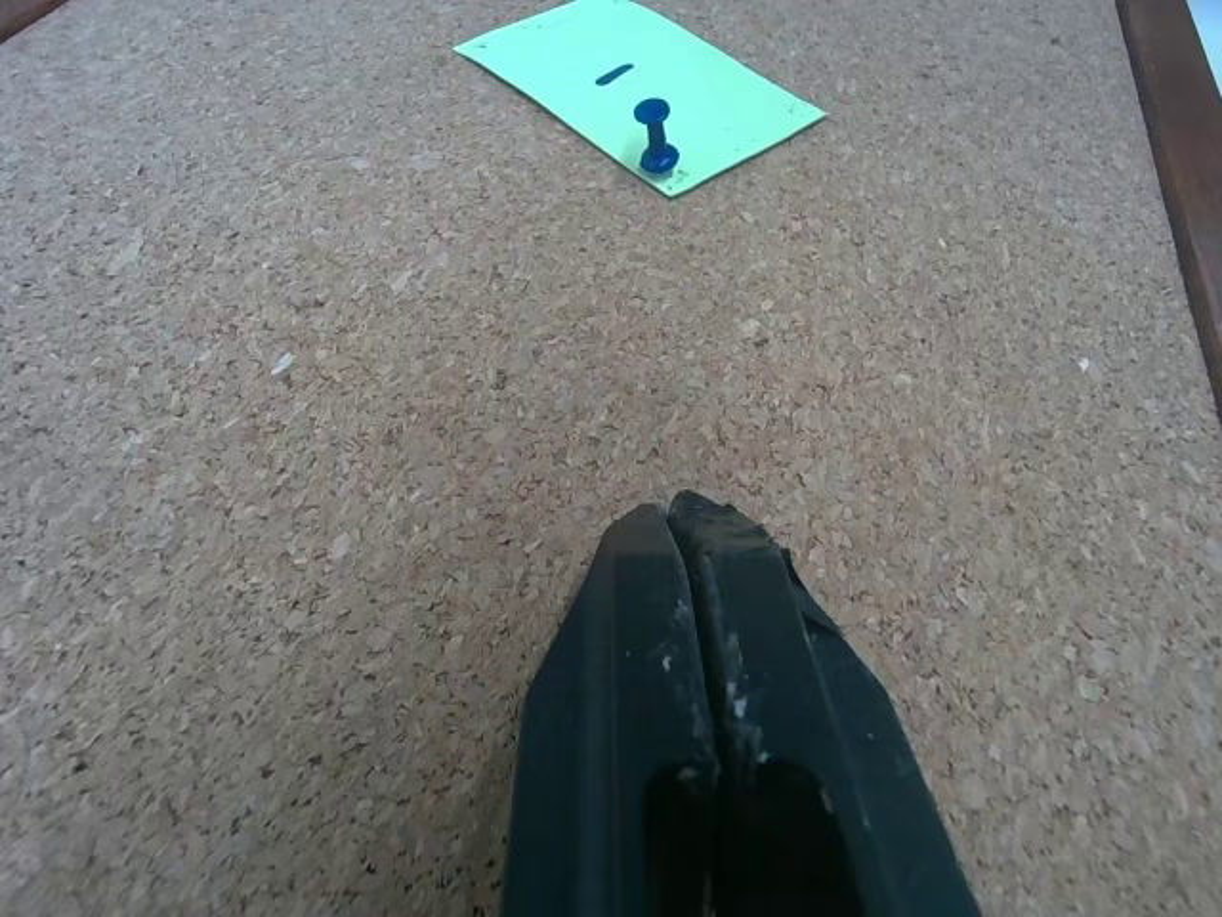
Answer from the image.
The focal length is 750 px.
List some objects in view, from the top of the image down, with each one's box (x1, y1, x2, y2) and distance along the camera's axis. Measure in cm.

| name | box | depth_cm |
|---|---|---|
| green paper note | [456, 0, 825, 197] | 17.7 |
| blue push pin | [634, 97, 680, 176] | 15.0 |

